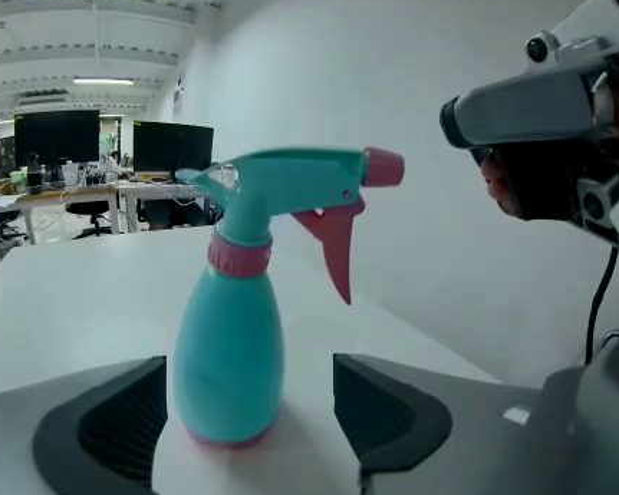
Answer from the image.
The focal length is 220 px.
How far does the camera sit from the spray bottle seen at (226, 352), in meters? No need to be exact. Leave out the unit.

0.09

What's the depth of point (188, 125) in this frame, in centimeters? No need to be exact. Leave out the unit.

130

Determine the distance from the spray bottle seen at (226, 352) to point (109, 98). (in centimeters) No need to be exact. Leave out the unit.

633

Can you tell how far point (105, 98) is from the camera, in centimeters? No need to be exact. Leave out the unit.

296

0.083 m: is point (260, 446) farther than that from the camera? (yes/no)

Yes.

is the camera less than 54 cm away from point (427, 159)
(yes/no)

No.

